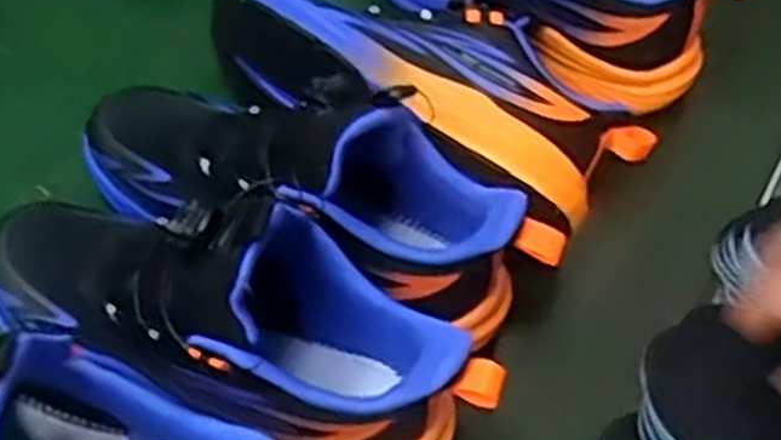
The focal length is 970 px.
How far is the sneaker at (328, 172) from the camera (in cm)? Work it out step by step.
Edge pixels: (88, 117), (511, 279)
Actual size parallel to the image plane ≈ 23.0 cm
Size in the image = √((511 - 88)² + (279 - 117)²) = 453 px
Distance = focal length · actual size / size in the image = 970 · 23.0 / 453 = 49.2 cm
